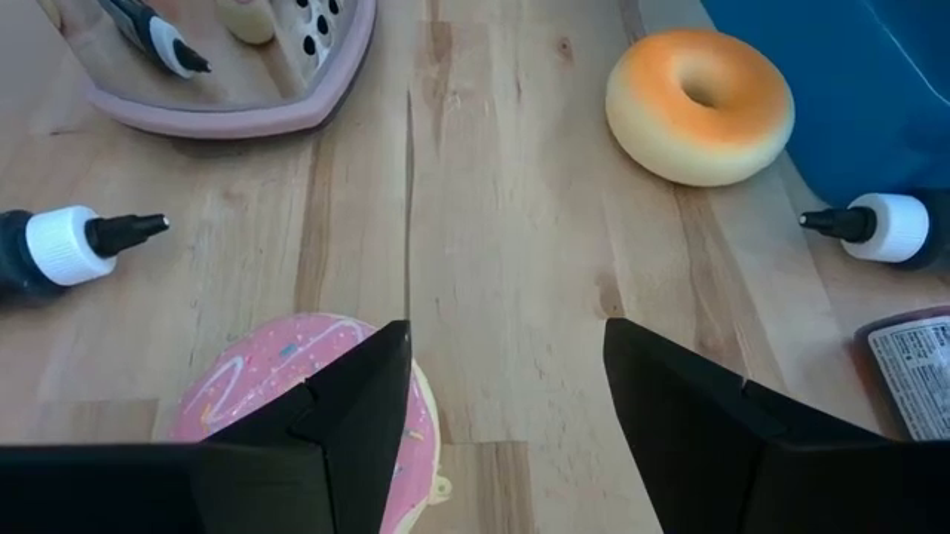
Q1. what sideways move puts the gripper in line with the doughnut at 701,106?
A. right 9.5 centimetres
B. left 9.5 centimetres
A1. A

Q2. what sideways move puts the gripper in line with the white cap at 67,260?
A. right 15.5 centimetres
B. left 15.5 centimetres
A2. B

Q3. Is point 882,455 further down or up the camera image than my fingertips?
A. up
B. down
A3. B

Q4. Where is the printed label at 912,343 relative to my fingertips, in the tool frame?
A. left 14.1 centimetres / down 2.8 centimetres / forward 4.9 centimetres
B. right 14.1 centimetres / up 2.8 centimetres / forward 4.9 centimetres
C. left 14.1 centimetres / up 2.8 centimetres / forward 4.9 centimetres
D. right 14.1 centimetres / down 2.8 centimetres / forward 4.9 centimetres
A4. D

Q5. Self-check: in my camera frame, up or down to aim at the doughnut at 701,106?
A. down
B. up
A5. B

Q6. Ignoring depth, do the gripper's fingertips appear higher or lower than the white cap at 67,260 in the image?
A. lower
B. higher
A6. A

